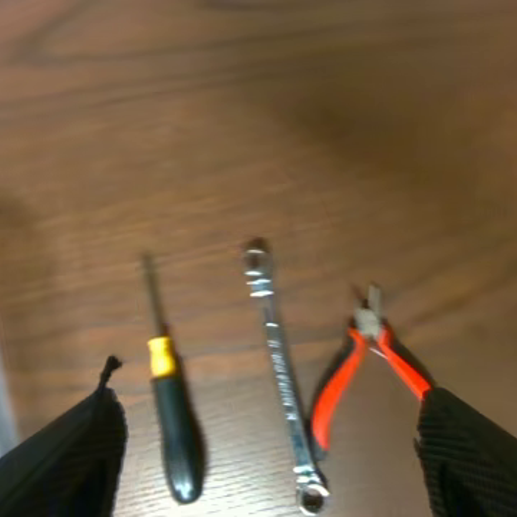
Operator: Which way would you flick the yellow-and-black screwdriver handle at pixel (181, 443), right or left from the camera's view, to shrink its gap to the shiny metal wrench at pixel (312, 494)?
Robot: right
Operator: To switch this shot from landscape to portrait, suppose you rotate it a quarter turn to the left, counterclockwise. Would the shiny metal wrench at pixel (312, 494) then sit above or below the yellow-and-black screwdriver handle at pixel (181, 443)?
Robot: above
